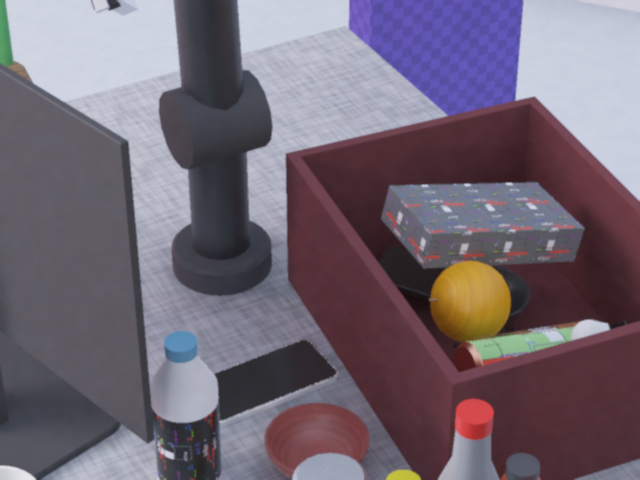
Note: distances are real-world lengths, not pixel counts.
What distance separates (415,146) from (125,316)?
0.524 meters

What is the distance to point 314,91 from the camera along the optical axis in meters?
2.152

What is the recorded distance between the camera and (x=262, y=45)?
13.481 feet

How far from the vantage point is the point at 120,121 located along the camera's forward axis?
6.871ft

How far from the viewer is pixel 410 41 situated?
3.342m

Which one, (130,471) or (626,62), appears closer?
(130,471)

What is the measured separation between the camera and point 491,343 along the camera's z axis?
1.529 metres

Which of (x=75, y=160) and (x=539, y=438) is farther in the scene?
(x=539, y=438)

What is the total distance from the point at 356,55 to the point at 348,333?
2.170ft

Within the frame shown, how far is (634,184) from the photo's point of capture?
3.605m

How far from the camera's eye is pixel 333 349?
5.668 ft

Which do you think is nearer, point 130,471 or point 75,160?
point 75,160

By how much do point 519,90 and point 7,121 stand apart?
2.690 meters

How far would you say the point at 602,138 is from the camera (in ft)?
12.324

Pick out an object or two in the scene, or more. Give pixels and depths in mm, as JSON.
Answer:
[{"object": "bowl", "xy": [314, 435], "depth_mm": 1613}, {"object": "box", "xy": [481, 224], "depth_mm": 1612}]

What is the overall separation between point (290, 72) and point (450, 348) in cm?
60.6

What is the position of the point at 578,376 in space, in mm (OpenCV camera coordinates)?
(237, 125, 1488)

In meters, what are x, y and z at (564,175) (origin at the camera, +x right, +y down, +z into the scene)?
(0.266, -0.070, 1.767)
